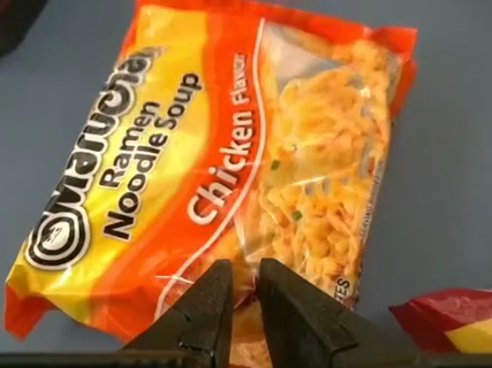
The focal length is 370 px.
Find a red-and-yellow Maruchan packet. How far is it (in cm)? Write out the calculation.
Position in the image: (226, 161)
Edges: (74, 147), (369, 222)
Size in pixels = sqrt((369 - 74)**2 + (222 - 147)**2) = 304 px
True size ~ 9.5 cm
Distance from the camera = focal length * true size / size in pixels = 370 * 9.5 / 304 = 11.6 cm
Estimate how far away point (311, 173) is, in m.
0.110
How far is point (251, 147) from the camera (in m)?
0.114
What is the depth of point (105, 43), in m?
0.185
